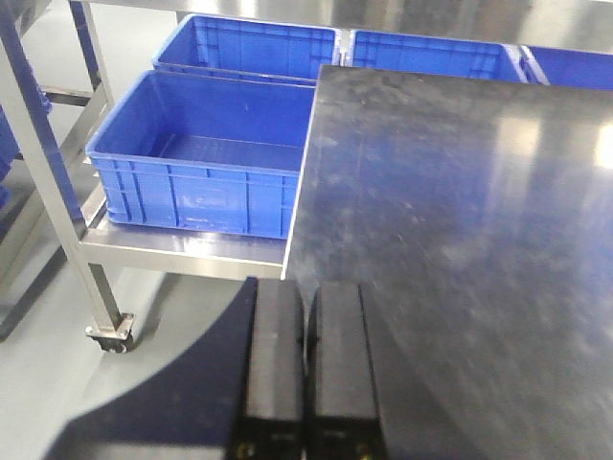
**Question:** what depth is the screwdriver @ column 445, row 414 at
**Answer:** This image doesn't seem to have a screwdriver in it.

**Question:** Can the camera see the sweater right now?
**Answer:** no

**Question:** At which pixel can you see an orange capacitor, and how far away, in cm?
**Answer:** The camera can't see the orange capacitor from here.

**Question:** Point to any worktop.
**Answer:** column 460, row 241

